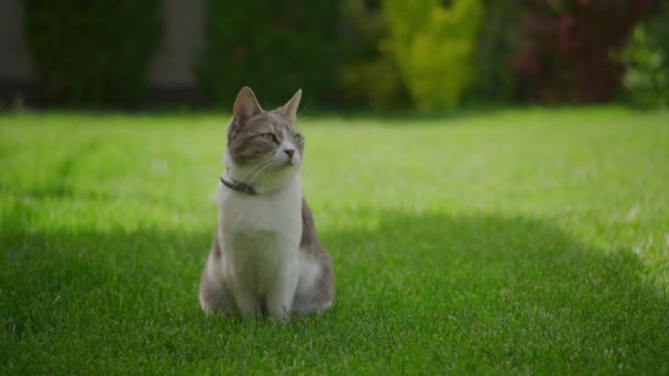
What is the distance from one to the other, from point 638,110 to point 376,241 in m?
6.91

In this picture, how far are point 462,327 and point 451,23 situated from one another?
30.5 ft

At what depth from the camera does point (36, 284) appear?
3.09m

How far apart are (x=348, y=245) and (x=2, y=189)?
112 inches

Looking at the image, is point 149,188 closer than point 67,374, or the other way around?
point 67,374

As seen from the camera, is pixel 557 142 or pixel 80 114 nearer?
pixel 557 142

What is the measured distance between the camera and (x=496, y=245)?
12.7 ft

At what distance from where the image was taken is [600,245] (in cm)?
368

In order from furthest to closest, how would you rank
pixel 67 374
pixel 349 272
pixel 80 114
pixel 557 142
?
pixel 80 114 → pixel 557 142 → pixel 349 272 → pixel 67 374

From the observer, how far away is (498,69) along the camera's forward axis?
475 inches

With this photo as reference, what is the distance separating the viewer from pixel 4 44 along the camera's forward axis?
11344 mm

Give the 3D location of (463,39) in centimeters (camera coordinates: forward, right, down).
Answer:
(1133, 230, -265)

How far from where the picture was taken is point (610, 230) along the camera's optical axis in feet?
13.0

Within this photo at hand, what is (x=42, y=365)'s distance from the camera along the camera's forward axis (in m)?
2.25

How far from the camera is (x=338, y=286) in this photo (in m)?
3.30

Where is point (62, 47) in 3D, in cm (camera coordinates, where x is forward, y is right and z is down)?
(1055, -451, -232)

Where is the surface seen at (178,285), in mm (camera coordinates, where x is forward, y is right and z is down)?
(3270, -798, 499)

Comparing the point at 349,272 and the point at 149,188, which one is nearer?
the point at 349,272

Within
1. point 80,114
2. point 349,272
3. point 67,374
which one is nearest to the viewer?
point 67,374

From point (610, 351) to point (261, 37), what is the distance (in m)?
9.69

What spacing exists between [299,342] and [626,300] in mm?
1446

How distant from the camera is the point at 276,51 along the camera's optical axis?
446 inches

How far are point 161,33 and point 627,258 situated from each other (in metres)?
9.84
